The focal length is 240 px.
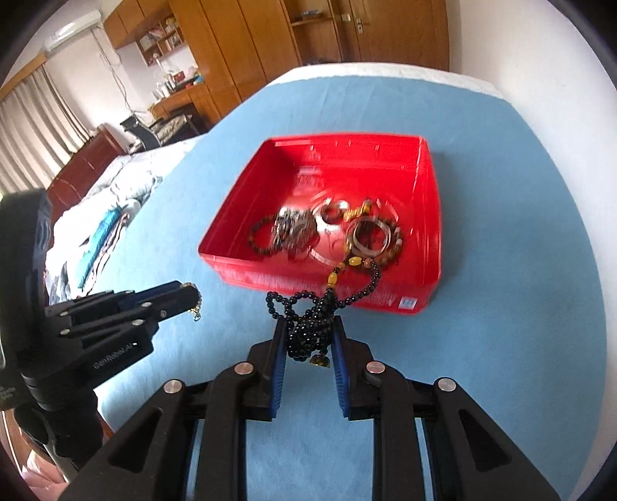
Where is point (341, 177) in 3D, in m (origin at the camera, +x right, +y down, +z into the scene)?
(0.051, -0.132, 0.346)

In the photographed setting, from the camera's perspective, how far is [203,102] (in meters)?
2.026

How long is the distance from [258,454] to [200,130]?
2.780 metres

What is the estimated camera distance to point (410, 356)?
19.9cm

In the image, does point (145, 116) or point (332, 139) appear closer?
point (332, 139)

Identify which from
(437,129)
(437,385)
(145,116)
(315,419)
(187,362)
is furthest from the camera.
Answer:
(145,116)

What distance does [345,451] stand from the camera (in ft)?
0.537

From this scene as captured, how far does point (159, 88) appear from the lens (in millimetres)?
2047

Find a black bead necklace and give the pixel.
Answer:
(314, 321)

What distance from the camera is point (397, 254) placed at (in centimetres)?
25.7

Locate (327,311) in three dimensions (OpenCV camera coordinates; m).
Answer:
(0.010, 0.025, 0.118)

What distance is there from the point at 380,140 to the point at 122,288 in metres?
0.503

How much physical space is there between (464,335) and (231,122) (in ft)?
2.461

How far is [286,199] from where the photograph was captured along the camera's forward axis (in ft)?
1.138

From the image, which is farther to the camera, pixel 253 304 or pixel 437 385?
pixel 253 304

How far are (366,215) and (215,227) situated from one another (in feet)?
0.604

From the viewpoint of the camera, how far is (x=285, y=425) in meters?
0.188

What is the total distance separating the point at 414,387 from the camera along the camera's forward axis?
0.225ft
